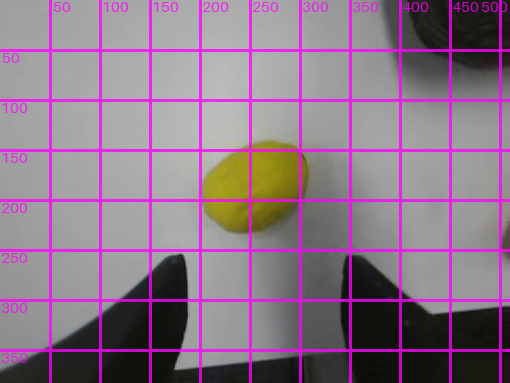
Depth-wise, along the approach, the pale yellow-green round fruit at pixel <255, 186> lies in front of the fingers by 16 cm.
